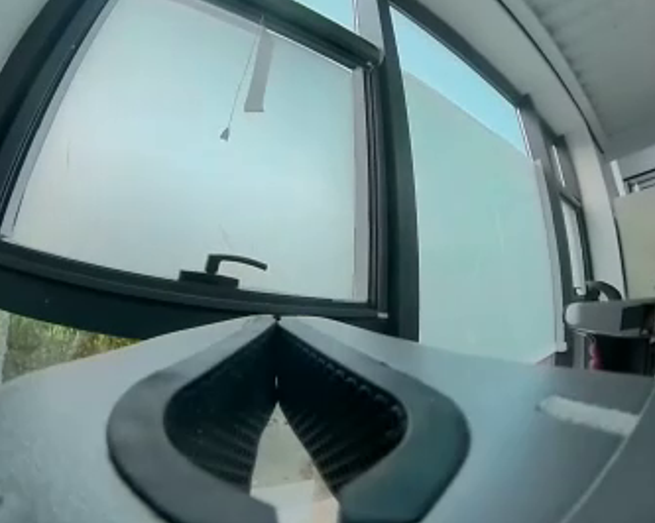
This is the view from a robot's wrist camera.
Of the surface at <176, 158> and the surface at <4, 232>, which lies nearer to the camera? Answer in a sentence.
That's the surface at <4, 232>.
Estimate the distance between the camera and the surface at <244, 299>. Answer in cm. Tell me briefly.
54.4 centimetres, roughly.
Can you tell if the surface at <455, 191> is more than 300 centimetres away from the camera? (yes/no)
No.
